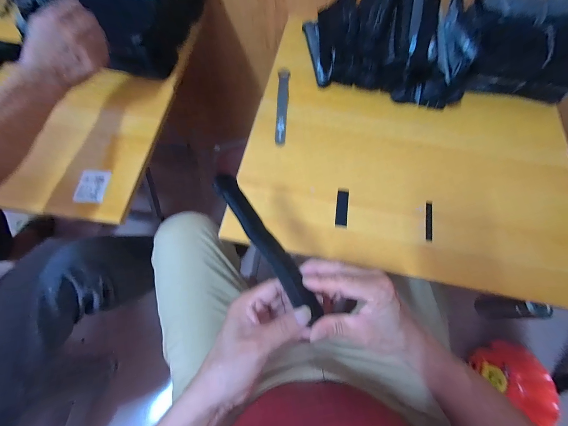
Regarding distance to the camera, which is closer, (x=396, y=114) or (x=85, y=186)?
(x=85, y=186)

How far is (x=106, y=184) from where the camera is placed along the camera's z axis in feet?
1.394

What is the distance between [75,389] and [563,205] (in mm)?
1145

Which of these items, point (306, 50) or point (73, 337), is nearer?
point (306, 50)

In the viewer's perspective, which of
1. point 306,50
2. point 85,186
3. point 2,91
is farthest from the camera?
point 306,50

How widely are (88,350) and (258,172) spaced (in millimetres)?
695

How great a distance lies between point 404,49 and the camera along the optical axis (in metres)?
0.453

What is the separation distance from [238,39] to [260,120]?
395mm

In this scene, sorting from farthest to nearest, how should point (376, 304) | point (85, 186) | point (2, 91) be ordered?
point (85, 186) → point (2, 91) → point (376, 304)

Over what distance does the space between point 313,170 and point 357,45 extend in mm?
255

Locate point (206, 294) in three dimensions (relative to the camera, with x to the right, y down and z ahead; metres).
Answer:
(-0.126, 0.133, 0.400)

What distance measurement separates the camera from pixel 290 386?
35.1 centimetres

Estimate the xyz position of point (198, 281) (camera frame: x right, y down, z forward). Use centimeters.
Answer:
(-14.1, 11.4, 40.5)

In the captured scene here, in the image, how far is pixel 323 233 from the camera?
0.396 m

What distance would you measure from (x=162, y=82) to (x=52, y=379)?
72.5 centimetres

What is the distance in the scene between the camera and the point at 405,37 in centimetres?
46.0

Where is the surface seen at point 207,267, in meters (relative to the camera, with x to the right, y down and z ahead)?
(-0.129, 0.091, 0.413)

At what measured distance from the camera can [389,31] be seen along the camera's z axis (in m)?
0.467

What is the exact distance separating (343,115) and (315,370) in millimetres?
445

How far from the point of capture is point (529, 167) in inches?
18.47

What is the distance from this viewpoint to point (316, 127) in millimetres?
479

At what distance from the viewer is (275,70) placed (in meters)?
0.533

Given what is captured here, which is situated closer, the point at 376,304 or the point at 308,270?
the point at 376,304
